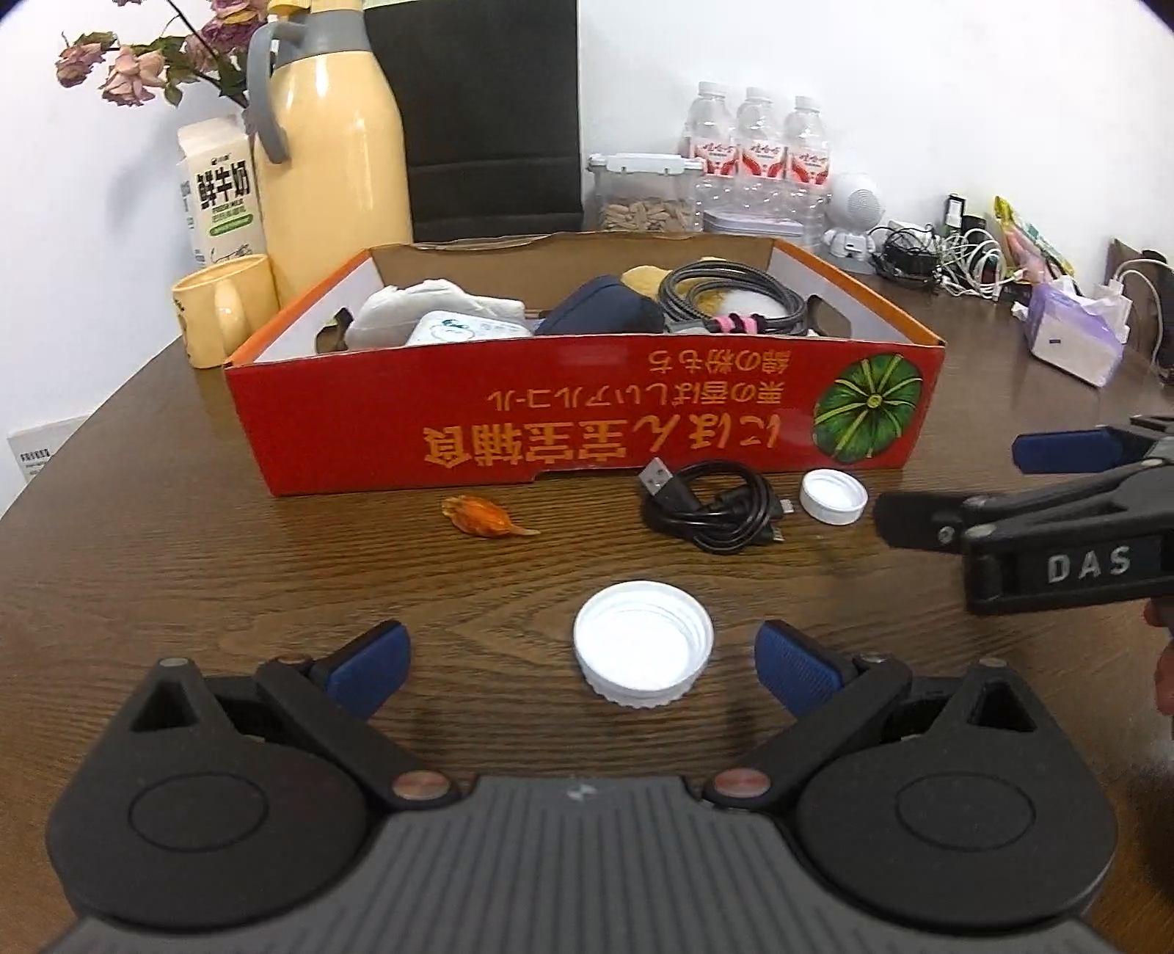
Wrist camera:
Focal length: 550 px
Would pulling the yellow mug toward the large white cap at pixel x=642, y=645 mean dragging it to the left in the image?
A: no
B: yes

A

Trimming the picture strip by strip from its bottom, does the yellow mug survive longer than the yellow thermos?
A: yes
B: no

B

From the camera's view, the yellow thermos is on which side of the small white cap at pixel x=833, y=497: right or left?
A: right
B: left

B

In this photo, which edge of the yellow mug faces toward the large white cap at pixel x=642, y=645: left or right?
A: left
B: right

B

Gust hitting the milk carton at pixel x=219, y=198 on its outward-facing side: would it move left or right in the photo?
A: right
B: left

A

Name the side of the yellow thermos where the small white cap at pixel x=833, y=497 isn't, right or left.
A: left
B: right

A

